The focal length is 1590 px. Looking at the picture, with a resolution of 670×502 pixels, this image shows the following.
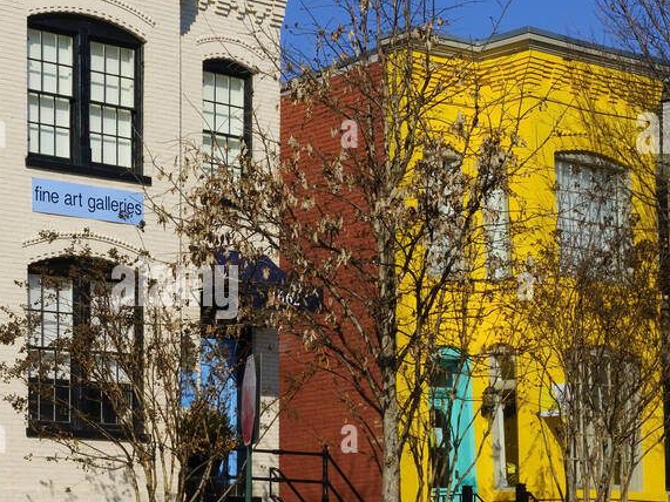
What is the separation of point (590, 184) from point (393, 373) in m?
9.12

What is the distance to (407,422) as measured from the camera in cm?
2021

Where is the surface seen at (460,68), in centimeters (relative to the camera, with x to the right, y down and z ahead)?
(162, -237, 2119)

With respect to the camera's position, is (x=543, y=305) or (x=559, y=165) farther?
(x=559, y=165)

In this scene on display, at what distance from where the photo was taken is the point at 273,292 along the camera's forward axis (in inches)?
764

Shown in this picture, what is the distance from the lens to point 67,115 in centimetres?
2238

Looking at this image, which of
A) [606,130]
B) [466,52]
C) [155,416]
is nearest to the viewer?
[155,416]

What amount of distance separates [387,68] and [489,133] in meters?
1.63

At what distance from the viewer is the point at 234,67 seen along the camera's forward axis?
24873mm

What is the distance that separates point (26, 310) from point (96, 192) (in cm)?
243

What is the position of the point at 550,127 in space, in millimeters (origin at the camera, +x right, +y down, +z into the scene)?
(3585, -2056, 27328)

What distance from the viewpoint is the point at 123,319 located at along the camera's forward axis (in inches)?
763

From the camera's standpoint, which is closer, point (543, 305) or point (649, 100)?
point (543, 305)

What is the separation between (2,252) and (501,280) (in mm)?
6580

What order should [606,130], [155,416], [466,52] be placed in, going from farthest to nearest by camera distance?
[606,130], [466,52], [155,416]

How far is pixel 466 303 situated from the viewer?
67.5 ft

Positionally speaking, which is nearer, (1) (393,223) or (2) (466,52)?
(1) (393,223)

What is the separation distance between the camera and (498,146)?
19.3 meters

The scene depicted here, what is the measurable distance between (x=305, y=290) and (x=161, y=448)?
9.00 feet

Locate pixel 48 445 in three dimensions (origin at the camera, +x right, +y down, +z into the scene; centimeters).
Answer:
(-386, 262, 2123)

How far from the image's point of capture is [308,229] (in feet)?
64.3

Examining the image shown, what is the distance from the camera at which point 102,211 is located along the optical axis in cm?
2231

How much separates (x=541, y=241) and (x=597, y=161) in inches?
181
